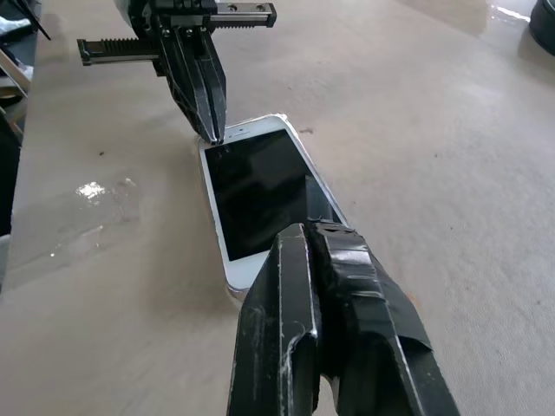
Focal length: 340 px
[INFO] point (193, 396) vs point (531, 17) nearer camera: Point (193, 396)
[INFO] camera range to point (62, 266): 17.7 cm
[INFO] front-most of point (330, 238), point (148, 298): Point (330, 238)
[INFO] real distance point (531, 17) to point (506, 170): 16.4 cm
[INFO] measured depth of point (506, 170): 17.7 cm
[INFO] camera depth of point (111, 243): 18.2 cm
